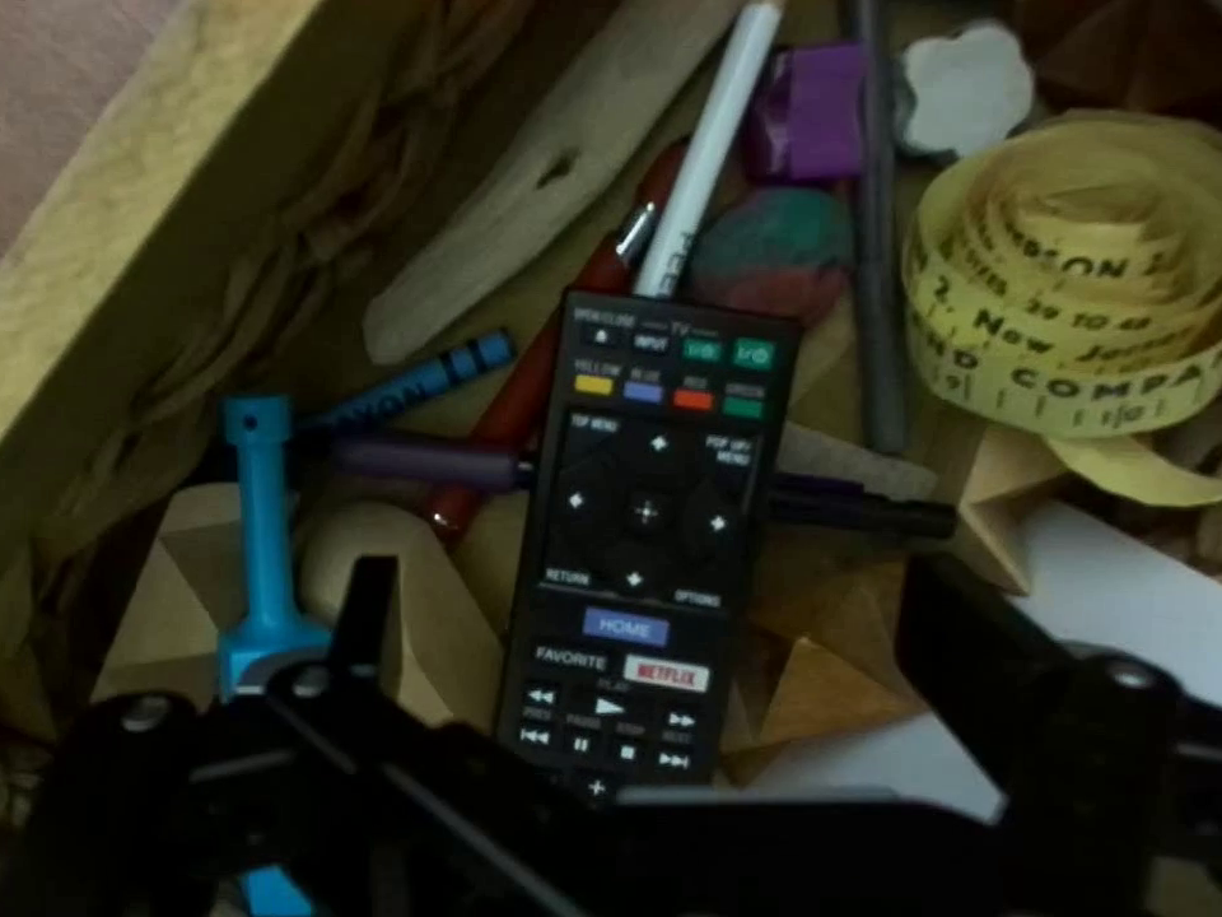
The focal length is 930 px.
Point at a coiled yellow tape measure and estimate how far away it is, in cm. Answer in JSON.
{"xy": [1078, 287], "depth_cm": 16.8}
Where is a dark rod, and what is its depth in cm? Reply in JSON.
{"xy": [876, 256], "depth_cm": 19.9}
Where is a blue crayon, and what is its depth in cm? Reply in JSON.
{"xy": [423, 383], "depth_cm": 21.1}
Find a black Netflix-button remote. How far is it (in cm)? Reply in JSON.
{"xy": [646, 510], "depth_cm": 18.5}
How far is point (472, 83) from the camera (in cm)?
18.6
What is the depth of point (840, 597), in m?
0.208
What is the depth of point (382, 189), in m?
0.179
